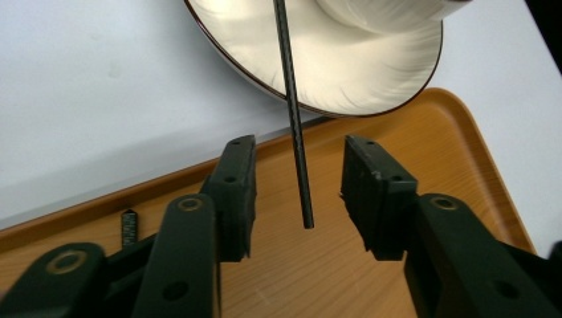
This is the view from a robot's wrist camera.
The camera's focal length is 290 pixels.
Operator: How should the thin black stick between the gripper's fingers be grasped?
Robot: Close the fingers gently on its sides so that it doesn't slip or snap.
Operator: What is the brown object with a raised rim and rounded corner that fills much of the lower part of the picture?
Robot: A wooden tray
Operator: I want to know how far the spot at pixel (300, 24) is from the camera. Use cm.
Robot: 17.8 cm.
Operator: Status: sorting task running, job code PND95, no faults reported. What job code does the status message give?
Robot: PND95
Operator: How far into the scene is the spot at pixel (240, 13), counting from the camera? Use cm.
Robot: 15.8 cm.
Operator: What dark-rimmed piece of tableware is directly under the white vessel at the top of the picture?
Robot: Plate
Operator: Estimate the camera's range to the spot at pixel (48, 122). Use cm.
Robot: 12.4 cm.
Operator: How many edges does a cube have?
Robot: Twelve edges
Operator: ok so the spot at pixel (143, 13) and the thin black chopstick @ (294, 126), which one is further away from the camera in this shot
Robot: The spot at pixel (143, 13).
